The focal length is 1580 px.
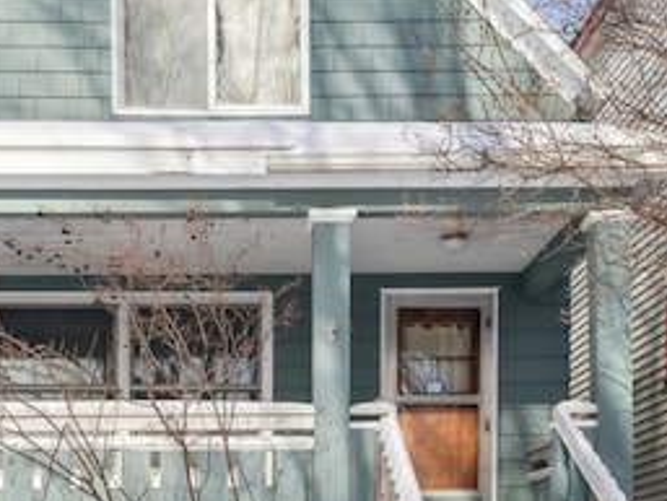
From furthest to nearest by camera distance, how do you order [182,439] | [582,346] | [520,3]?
[582,346] → [520,3] → [182,439]

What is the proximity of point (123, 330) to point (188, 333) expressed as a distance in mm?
776

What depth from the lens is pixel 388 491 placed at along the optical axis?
367 inches

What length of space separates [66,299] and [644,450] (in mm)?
6508

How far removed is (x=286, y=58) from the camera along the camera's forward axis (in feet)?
38.1

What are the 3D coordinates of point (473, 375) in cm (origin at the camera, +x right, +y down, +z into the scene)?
(110, 98, 1250)

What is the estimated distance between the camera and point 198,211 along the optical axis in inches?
381

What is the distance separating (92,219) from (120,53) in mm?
1954

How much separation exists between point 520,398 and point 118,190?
4.10 metres

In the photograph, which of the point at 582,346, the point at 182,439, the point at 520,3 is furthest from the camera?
the point at 582,346

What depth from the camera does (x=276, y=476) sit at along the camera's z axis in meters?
9.42

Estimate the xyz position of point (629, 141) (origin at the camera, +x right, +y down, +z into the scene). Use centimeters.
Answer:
(179, -66, 964)

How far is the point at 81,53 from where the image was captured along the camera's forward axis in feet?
37.3

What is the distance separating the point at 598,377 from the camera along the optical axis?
386 inches

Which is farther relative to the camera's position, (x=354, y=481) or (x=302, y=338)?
(x=302, y=338)

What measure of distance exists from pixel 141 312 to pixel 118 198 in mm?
2455

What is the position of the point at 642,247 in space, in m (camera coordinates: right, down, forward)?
(3.01, -0.03, 15.60)

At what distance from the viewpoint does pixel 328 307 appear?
9.56m

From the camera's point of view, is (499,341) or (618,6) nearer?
(618,6)

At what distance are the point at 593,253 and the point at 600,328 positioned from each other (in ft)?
1.54

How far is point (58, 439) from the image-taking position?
9.16m

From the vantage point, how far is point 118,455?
9251mm

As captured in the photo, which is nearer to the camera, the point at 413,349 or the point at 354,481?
the point at 354,481
